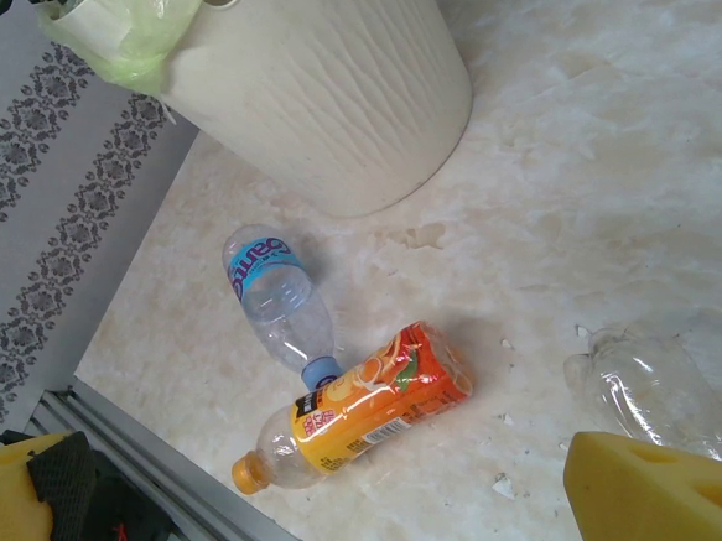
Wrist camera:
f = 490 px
three-part TCP move to the pale yellow bag near (129, 32): 12 centimeters left, then 8 centimeters up, then 26 centimeters forward
the orange bottle near (363, 405) left or right of hand: right
the crushed red-labelled bottle near (654, 396) L/R of the gripper: right
